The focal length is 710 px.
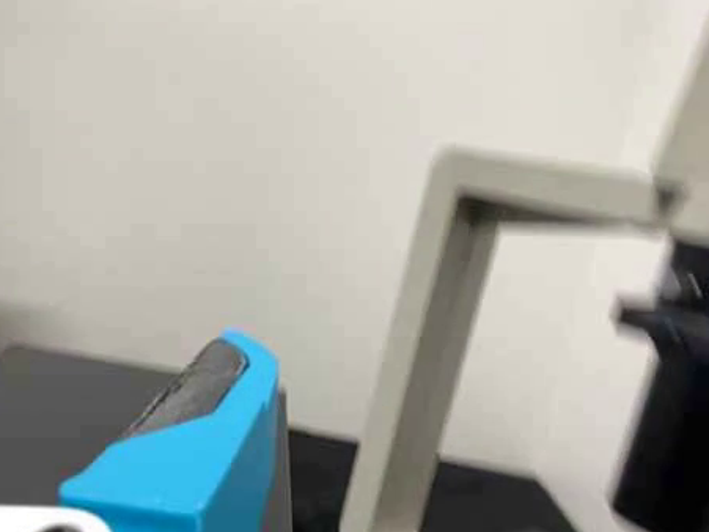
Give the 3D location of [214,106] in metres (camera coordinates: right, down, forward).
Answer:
(-0.189, -0.216, 0.956)

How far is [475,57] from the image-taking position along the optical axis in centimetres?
96.7

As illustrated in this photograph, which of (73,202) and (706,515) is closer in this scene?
(706,515)

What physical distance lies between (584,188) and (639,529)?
132mm

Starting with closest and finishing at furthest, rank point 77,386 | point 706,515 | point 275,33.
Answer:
point 706,515 → point 77,386 → point 275,33

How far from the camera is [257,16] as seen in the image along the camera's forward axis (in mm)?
943

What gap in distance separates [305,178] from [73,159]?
32.0 centimetres

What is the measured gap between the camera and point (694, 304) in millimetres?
260

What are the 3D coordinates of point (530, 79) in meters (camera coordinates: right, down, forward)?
(0.234, -0.248, 0.975)

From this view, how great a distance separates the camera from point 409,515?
1.305ft

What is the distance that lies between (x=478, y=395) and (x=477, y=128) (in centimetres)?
38.0

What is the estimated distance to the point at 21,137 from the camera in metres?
0.948

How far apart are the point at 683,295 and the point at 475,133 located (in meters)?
0.744

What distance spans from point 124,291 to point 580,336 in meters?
0.652

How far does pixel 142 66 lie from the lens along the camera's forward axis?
37.17 inches

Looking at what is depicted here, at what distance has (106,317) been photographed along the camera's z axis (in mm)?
988

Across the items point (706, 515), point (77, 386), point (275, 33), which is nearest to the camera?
point (706, 515)

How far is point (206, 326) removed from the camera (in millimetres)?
998

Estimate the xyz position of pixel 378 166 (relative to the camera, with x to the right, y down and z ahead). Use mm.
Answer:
(32, -137, 980)

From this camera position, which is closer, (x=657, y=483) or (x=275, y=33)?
(x=657, y=483)

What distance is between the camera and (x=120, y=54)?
0.940 m

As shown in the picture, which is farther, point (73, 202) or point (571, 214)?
point (73, 202)

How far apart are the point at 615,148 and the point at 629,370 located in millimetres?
297
